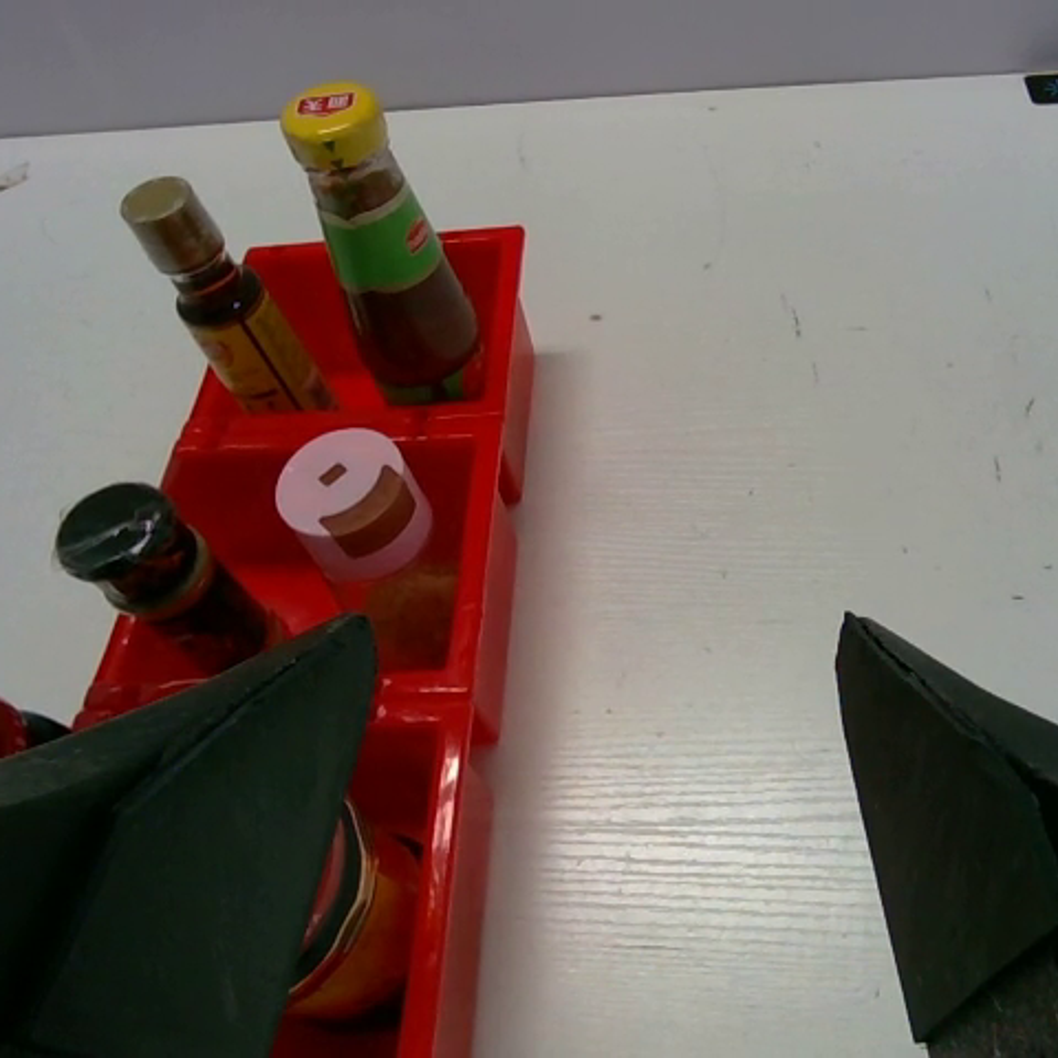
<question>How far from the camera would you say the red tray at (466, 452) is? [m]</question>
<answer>0.351 m.</answer>
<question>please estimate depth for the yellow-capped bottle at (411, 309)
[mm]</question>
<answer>332 mm.</answer>
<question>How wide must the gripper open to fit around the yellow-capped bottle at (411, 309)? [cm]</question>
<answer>3.8 cm.</answer>
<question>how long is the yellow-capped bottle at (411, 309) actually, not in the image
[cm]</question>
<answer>12.2 cm.</answer>
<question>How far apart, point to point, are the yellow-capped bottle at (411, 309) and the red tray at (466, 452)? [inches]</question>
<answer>2.3 in.</answer>
